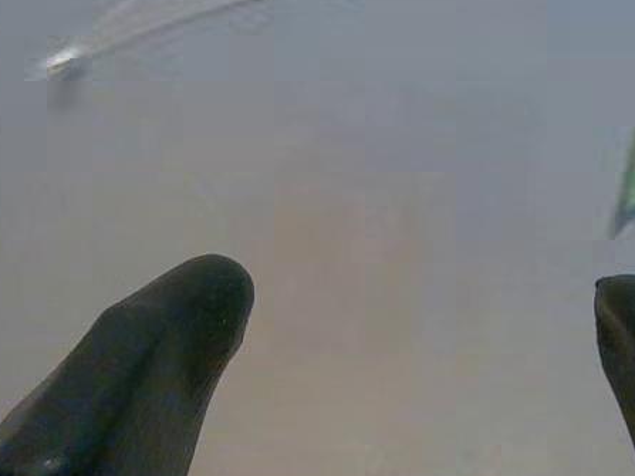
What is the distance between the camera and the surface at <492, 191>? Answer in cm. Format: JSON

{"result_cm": 26}

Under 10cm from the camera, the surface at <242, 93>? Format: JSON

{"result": false}

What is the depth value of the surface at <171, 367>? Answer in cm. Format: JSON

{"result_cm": 8}

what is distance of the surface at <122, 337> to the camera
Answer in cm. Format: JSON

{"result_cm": 7}

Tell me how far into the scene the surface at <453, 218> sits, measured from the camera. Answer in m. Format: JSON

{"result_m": 0.27}

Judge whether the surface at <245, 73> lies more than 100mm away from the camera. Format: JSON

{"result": true}

